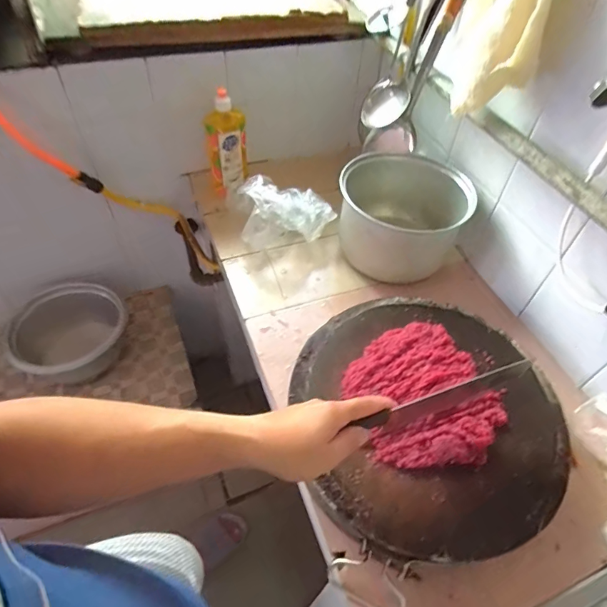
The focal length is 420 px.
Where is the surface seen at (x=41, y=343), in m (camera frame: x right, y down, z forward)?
(-0.722, 0.109, 1.153)

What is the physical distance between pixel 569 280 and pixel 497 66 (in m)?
0.315

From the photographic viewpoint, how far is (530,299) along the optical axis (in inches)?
27.87

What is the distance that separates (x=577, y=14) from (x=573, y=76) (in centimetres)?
7.0

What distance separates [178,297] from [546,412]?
1029 mm

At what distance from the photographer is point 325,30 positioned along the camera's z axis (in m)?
0.820

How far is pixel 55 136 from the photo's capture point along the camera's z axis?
0.927 metres

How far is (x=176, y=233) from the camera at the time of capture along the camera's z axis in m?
1.105

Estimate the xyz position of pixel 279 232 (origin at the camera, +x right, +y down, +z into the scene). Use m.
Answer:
(-0.047, -0.140, 0.822)

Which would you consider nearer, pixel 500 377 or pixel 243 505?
pixel 500 377

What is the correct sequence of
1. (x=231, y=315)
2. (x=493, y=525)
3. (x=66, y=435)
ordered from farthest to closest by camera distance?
(x=231, y=315)
(x=493, y=525)
(x=66, y=435)

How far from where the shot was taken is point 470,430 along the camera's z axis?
0.532 meters

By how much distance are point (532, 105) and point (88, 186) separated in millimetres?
841

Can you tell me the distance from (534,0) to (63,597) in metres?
0.726

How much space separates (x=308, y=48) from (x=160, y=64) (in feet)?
0.982

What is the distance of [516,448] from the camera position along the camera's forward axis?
0.540 metres

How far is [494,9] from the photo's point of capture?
538 millimetres

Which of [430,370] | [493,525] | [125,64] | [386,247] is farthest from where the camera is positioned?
[125,64]

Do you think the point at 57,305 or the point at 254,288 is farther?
the point at 57,305

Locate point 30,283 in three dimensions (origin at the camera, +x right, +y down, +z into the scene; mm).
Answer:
(-724, -54, 1108)

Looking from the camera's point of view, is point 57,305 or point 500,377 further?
point 57,305

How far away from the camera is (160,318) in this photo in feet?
3.778

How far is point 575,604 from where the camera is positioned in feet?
1.596
